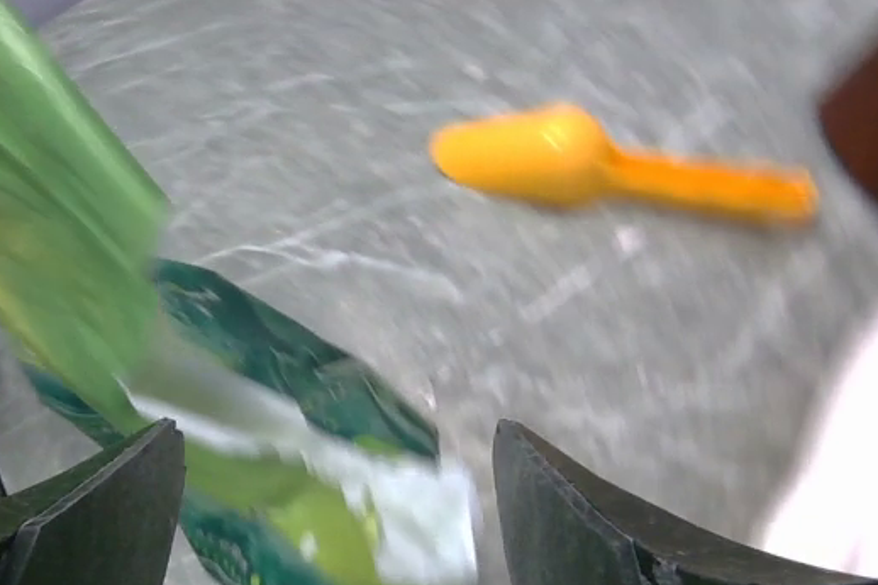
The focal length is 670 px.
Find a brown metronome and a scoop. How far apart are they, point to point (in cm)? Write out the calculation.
Brown metronome: pixel (853, 112), depth: about 39.0 cm
Scoop: pixel (553, 156), depth: about 41.0 cm
Difference in the image plane: about 17.4 cm
Depth difference = 41.0 - 39.0 = 2.0 cm
Total distance = sqrt(difference in the image plane^2 + depth difference^2) = sqrt(17.4^2 + 2.0^2) = 17.5 cm
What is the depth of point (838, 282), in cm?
38.1
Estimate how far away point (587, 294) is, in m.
0.406
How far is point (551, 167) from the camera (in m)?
0.411
